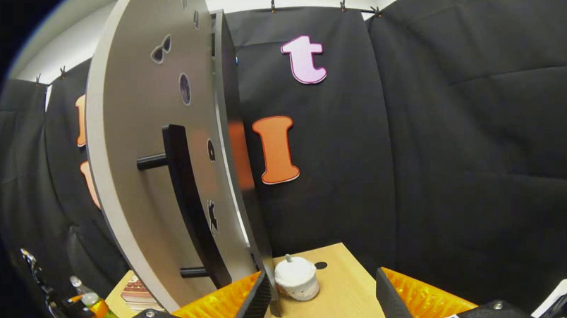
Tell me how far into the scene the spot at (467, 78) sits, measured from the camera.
roughly 501 mm
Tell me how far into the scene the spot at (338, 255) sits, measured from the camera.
roughly 841 mm
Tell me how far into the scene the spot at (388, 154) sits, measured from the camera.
roughly 982 mm
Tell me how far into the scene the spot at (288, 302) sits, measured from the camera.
roughly 595 mm
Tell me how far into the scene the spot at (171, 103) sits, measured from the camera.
roughly 211 mm
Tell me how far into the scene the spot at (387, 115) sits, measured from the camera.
roughly 979 mm
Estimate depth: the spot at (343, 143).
roughly 991 mm
